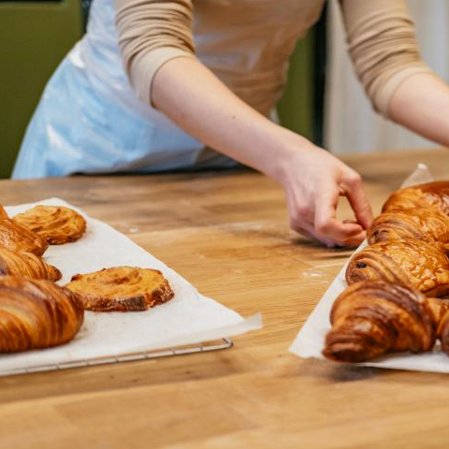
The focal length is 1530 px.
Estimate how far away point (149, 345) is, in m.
1.285
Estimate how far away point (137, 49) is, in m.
1.853
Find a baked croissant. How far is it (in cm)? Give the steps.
Position in the image: (382, 322)
Edge pixels: (325, 335), (448, 307)
Size in the image = sqrt((448 - 325)^2 + (335 - 307)^2) = 126 px
Physical size: about 10.6 cm
Depth = focal length * physical size / size in the image = 1530 * 10.6 / 126 = 128.7 cm
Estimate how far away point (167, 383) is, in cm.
125.1
